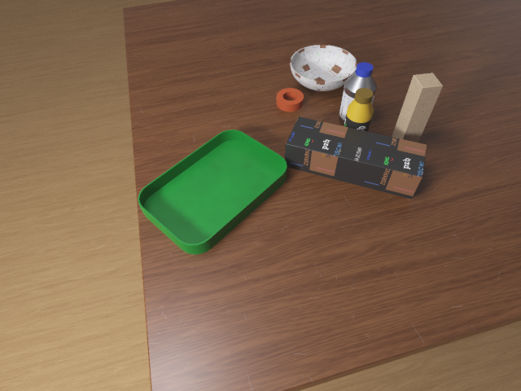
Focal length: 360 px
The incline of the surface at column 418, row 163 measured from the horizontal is 0°.
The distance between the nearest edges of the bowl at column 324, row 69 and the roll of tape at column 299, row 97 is 14 mm.
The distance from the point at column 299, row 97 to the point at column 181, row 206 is 359 mm.
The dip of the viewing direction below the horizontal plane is 52°.
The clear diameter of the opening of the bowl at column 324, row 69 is 145 mm.
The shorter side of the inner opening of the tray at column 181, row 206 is 159 mm.
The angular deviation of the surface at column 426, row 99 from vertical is 0°.
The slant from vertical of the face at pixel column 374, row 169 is 1°.
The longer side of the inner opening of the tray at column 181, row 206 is 239 mm.
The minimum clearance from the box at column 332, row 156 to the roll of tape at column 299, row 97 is 88 mm.
